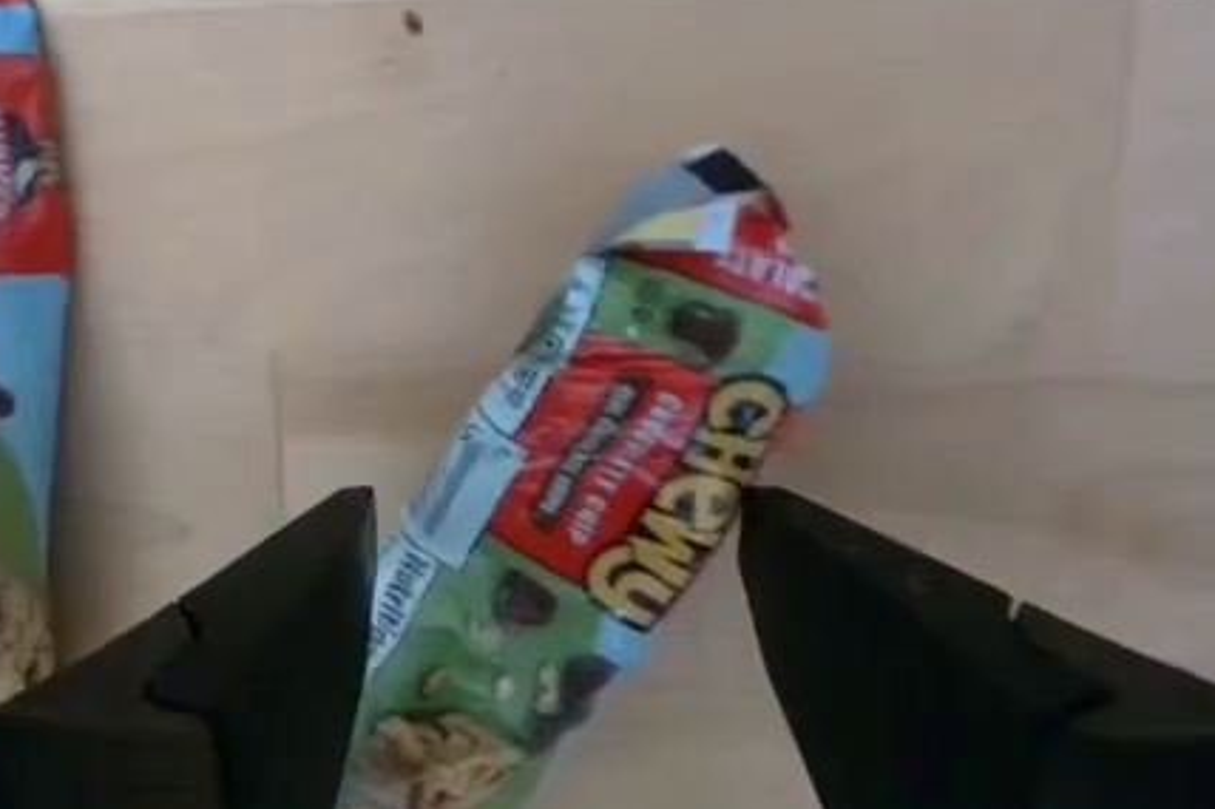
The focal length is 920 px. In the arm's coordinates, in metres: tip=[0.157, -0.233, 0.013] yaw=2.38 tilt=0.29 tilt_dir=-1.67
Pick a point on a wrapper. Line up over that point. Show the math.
Wrapper: pixel (566, 526)
Where the gripper would land: (562, 524)
Error right in the picture ≈ 0.001 m
Error up in the picture ≈ 0.001 m
Picture right, in the arm's axes = (cos(yaw), sin(yaw)) = (cos(2.38), sin(2.38)) = (-0.724, 0.690)
Picture up, in the arm's axes = (-sin(yaw), cos(yaw)) = (-0.690, -0.724)
Move = error right × picture right + error up × picture up = 0.001 × (-0.724, 0.690) + 0.001 × (-0.690, -0.724) = (-0.001, 0.000) m
Goal = tip + move = (0.157, -0.233) + (-0.001, 0.000) = (0.156, -0.233) m
Distance to move = √((-0.001)² + 0.000²) = 0.001 m
Already lined up (within 0.02 m)? 0.001 < 0.02, so yes
